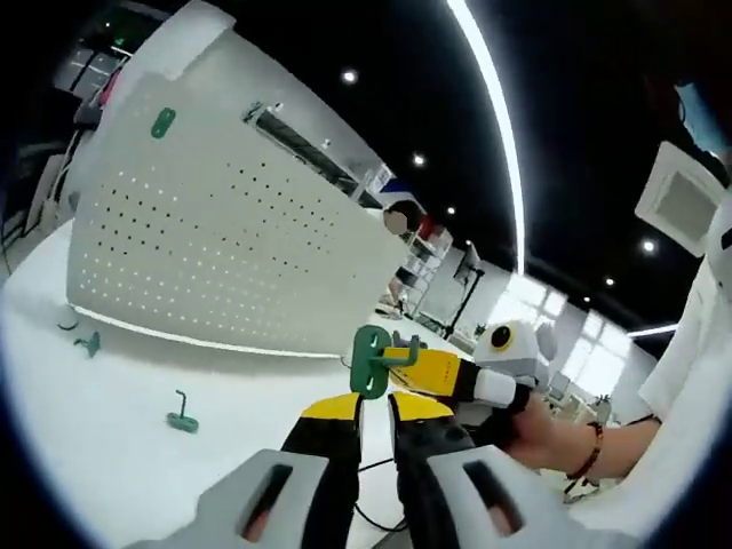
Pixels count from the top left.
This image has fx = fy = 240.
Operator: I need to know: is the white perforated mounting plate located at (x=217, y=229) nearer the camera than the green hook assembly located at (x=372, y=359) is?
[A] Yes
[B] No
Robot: [B] No
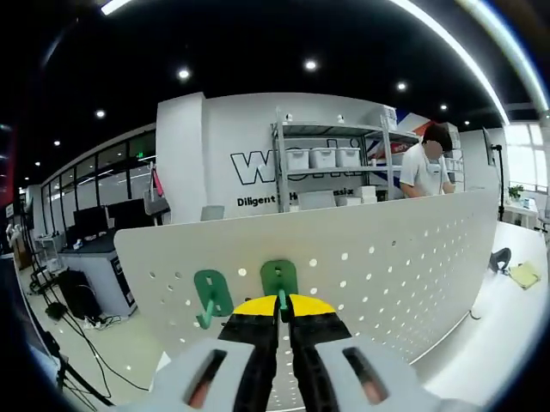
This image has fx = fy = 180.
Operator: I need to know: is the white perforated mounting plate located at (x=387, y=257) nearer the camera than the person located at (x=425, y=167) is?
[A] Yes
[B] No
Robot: [A] Yes
